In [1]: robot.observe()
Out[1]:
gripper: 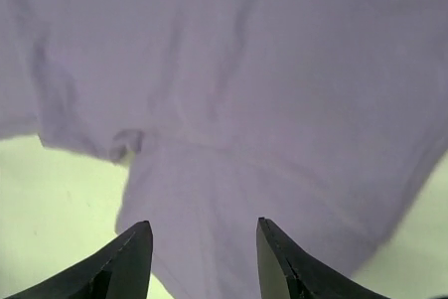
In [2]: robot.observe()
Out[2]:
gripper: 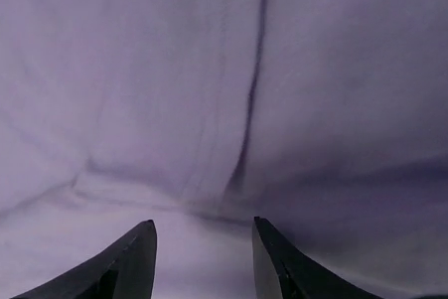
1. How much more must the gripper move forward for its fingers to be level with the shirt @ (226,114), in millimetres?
25mm
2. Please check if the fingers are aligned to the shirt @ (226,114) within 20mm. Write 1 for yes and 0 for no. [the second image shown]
0
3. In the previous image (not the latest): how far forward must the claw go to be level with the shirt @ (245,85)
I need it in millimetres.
143mm
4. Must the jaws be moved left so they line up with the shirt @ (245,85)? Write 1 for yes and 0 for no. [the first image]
0
